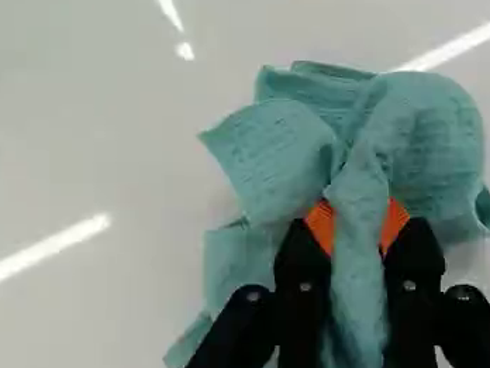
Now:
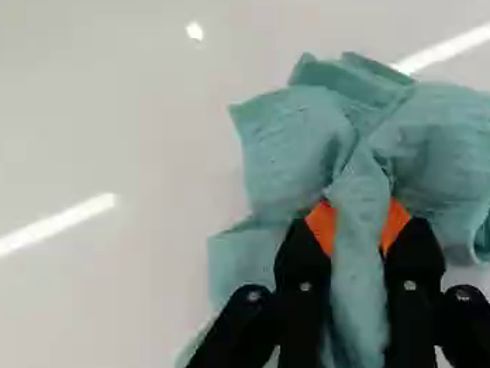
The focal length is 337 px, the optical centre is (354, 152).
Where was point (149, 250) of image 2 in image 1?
[100, 339]
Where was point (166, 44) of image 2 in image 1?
[119, 110]
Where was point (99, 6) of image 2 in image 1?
[50, 70]
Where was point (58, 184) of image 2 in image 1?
[6, 267]
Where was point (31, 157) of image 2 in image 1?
out of view
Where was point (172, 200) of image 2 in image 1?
[123, 283]
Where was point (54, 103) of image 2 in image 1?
[2, 178]
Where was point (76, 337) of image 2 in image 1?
out of view
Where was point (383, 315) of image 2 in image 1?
on the gripper
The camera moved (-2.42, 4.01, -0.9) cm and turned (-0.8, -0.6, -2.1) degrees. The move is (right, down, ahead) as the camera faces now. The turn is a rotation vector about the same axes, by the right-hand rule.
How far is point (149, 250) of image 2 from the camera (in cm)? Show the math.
In image 1: (100, 339)
Lens distortion: small
Without the rotation = (100, 339) rotated by (0.8, 0.6, 2.1) degrees = (101, 322)
Disparity in y = 322 − 250 = 72 px
Pixels from centre = 322 − 152 = 170 px
Depth = (focal length × move down − pixels from centre × move ahead) / disparity = (337 × 4.01 − 170 × (-0.9)) / 72 = (1351.37 − (-153)) / 72 = 1504.37 / 72 = 20.9 cm
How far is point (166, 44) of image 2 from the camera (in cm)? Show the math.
In image 1: (119, 110)
Lens distortion: small
Without the rotation = (119, 110) rotated by (0.8, 0.6, 2.1) degrees = (126, 97)
Disparity in y = 97 − 44 = 53 px
Pixels from centre = 97 − 152 = -55 px
Depth = (focal length × move down − pixels from centre × move ahead) / disparity = (337 × 4.01 − (-55) × (-0.9)) / 53 = (1351.37 − 49.5) / 53 = 1301.87 / 53 = 24.6 cm
